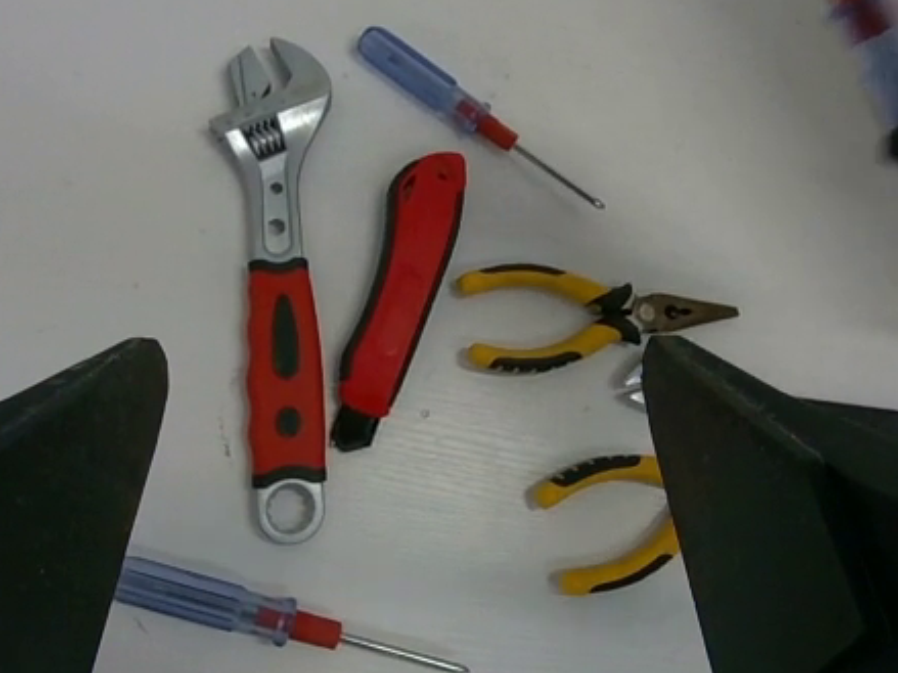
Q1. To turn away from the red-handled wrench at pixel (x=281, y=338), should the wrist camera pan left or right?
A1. right

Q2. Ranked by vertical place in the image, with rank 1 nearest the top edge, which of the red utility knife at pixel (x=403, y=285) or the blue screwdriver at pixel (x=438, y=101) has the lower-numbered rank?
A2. the blue screwdriver

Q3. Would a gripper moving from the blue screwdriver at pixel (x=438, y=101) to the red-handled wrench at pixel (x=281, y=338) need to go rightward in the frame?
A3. no

